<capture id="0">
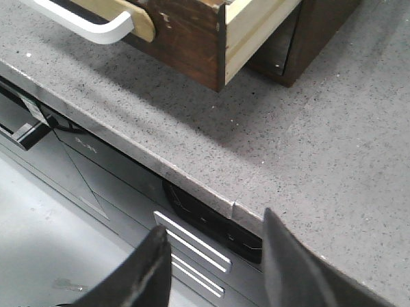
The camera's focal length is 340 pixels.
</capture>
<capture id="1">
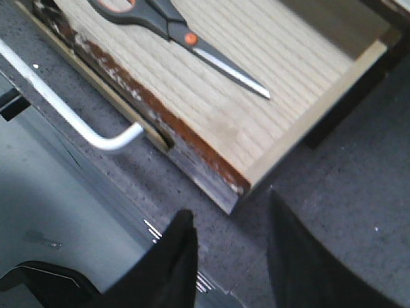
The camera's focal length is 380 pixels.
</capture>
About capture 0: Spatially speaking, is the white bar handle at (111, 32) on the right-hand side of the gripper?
No

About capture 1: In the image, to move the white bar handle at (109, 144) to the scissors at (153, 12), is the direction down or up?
Up

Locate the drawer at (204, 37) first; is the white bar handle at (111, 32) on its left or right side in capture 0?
Left

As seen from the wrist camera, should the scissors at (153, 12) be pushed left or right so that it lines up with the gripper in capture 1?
Right

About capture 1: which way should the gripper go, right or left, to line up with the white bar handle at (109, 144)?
Left

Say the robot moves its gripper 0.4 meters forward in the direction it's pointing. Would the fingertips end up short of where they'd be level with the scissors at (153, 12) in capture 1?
No

